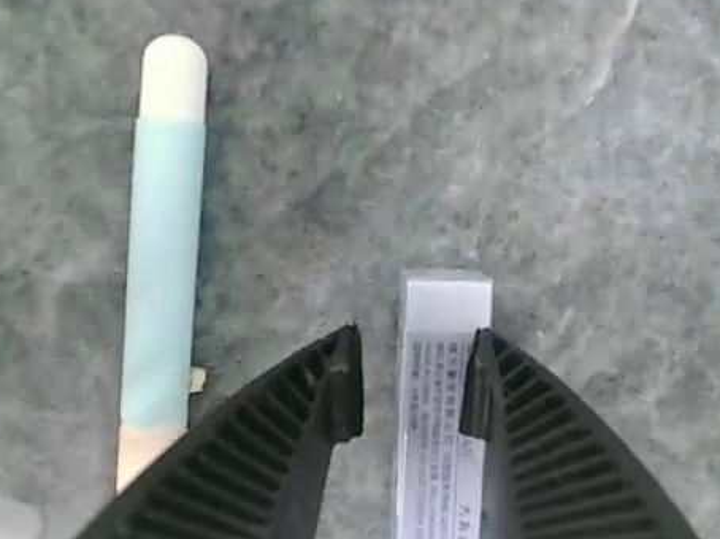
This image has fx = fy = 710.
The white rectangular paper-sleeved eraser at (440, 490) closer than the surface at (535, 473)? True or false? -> False.
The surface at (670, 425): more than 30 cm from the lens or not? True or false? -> False.
